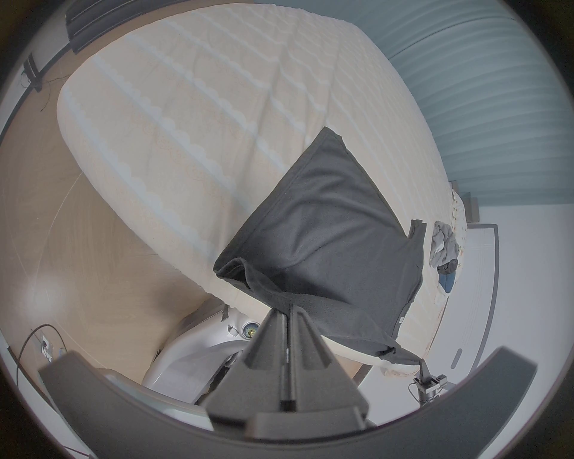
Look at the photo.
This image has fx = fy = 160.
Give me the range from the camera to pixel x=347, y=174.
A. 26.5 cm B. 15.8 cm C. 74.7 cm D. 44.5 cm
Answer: A. 26.5 cm
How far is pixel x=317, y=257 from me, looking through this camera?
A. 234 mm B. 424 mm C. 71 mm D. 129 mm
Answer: A. 234 mm
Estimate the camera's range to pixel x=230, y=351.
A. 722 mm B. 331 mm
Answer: B. 331 mm
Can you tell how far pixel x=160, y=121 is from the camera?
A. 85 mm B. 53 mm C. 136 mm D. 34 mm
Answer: C. 136 mm
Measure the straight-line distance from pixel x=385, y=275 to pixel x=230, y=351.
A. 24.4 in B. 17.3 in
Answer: B. 17.3 in
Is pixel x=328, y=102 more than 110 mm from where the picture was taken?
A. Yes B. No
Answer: A. Yes
